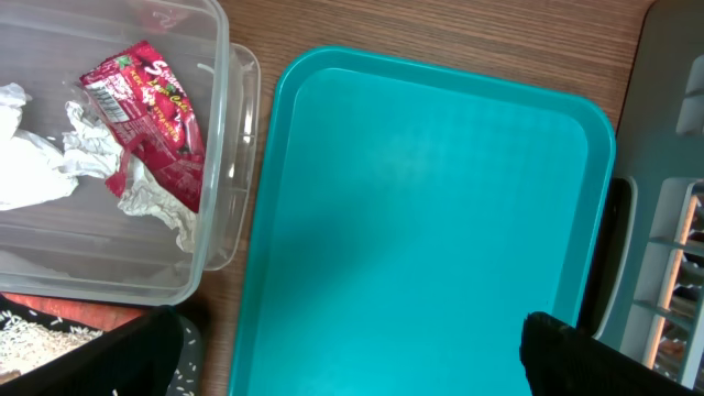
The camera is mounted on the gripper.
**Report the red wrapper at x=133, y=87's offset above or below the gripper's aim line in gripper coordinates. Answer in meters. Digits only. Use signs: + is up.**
0.030

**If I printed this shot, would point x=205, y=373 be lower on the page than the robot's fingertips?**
Yep.

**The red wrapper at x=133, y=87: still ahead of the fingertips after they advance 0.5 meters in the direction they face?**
Nope.

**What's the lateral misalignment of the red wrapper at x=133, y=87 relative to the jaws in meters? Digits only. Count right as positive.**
-0.167

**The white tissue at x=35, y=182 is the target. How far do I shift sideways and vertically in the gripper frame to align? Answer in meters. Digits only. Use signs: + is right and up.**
(-0.248, -0.038)

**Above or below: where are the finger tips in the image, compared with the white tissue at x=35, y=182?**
Below.

